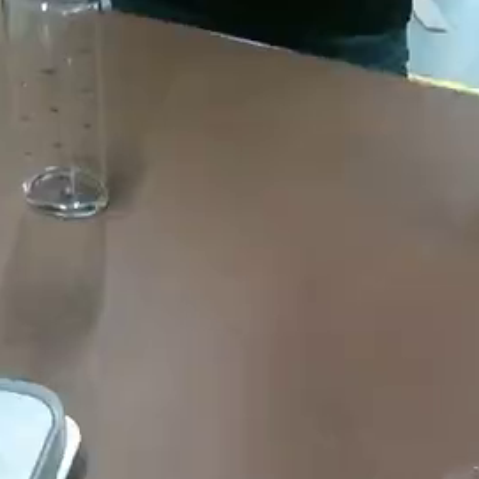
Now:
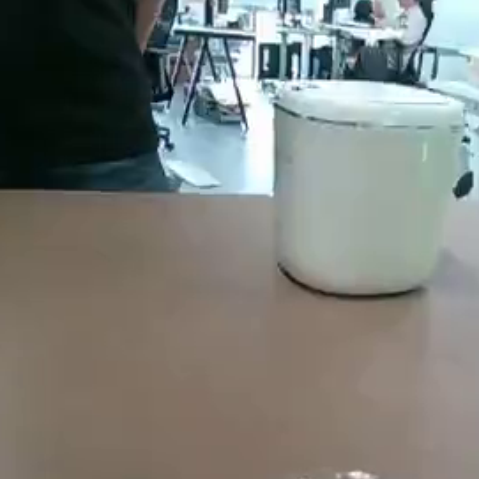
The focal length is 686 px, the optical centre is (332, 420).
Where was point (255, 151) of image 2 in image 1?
out of view
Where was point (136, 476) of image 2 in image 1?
[352, 396]
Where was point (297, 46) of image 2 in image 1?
out of view
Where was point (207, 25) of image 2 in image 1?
out of view
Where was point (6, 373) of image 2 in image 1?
[267, 275]
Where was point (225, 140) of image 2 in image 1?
out of view
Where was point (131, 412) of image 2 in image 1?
[353, 337]
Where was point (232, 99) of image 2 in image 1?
out of view
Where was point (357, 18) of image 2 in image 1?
out of view
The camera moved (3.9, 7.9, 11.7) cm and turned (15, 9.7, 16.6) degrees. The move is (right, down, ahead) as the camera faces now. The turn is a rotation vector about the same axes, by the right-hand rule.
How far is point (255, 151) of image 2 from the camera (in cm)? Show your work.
Same point in image 1: out of view, so can't triangulate
Depth ≈ 471.4 cm
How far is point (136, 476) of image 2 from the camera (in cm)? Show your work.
Same point in image 1: (352, 396)
Lens distortion: small
Corrected for the turn = (352, 396) rotated by (-15, -9.7, -16.6) degrees = (254, 589)
Disparity in x = 254 - 136 = 118 px
Pixels from centre = 254 - 332 = -78 px
Depth = (focal length · move right - pixels from centre · move ahead) / disparity = (686 · 3.9 - (-78) · 11.7) / 118 = (2675.4 - (-912.6)) / 118 = 3588 / 118 = 30.4 cm
